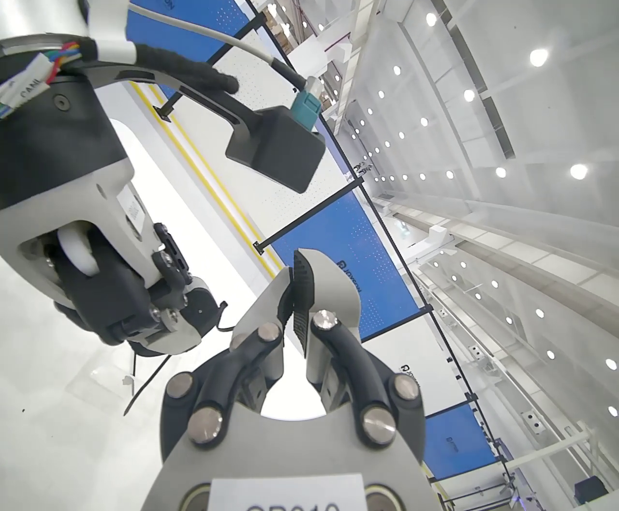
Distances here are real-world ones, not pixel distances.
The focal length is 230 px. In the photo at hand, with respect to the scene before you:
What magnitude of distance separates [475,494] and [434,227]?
13.630 ft

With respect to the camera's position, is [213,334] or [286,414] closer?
[213,334]

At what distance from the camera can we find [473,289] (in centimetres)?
478.2

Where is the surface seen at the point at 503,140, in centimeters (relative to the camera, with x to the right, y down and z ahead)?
(282.1, -153.3, 317.7)

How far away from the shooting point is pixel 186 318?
0.15 m

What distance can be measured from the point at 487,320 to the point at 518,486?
104.04 inches

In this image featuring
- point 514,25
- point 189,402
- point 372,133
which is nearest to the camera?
point 189,402

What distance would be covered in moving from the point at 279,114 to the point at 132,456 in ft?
1.10

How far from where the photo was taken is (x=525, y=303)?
3686 mm

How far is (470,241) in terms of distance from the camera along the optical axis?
4037 millimetres

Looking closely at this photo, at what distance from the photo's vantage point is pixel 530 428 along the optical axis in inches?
135.78

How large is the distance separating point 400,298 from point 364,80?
496.8 cm

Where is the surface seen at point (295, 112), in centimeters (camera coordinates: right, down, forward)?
(-0.4, -6.7, 11.6)

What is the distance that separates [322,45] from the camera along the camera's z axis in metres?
3.49

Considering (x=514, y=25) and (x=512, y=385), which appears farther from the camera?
(x=512, y=385)

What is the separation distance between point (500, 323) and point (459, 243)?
1767 mm

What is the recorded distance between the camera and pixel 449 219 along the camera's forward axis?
4682mm

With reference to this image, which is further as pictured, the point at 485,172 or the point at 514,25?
the point at 485,172

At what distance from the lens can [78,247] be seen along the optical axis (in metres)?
0.08

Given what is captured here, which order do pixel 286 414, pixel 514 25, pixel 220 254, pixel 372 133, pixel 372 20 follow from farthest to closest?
pixel 372 133 > pixel 372 20 > pixel 514 25 > pixel 220 254 > pixel 286 414

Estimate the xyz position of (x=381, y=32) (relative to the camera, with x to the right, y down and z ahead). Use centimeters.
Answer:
(128.7, -356.1, 371.7)

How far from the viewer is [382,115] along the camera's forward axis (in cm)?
503.1

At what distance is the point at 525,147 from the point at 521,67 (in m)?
0.97
